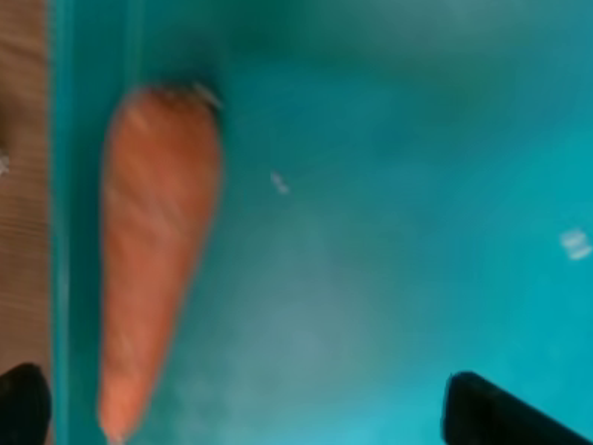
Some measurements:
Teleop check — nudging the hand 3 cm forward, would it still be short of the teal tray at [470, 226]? yep
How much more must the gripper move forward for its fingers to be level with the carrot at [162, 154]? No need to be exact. 4 cm along the approach axis.
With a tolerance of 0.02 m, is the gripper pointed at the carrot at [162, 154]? nope
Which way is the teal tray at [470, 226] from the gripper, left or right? Easy: right.
